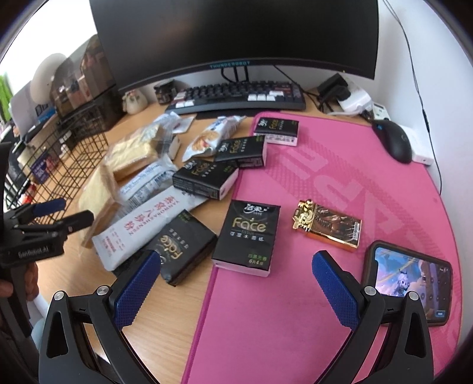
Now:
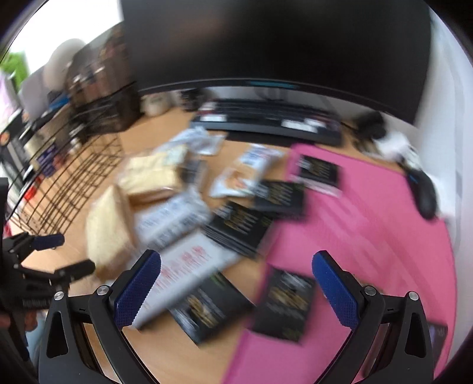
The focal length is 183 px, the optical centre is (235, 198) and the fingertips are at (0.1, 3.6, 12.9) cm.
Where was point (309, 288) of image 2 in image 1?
[272, 216]
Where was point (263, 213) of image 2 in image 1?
[225, 163]
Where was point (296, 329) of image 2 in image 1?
[263, 256]
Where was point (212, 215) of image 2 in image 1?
[179, 168]
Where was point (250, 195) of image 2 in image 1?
[214, 152]
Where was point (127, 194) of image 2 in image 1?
[112, 171]
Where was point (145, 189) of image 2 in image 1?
[126, 163]
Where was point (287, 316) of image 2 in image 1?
[251, 242]
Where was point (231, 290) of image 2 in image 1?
[198, 226]
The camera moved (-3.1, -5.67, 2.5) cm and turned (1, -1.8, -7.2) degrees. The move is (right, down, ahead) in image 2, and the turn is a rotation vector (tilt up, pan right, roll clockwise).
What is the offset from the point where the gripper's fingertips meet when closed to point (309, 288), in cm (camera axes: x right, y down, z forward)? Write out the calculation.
In image 1: (272, 216)
Lens distortion: too large to triangulate
Depth by eye ≈ 13.4 cm
Right of the camera ≈ 6.4 cm
Down from the camera ≈ 7.7 cm
From the fingertips = (right, down, depth) - fingertips = (6.4, 7.7, 13.4) - (0.1, 3.6, 12.9) = (6.3, 4.1, 0.5) cm
If I closed now, would that point be between the fingertips? no
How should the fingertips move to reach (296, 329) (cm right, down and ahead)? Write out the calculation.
In image 1: (263, 256)
Lens distortion: too large to triangulate
Depth by eye ≈ 11.2 cm
Right of the camera ≈ 4.9 cm
Down from the camera ≈ 10.4 cm
From the fingertips = (right, down, depth) - fingertips = (4.9, 10.4, 11.2) - (0.1, 3.6, 12.9) = (4.8, 6.8, -1.7) cm
If I closed now, would that point be between the fingertips? no
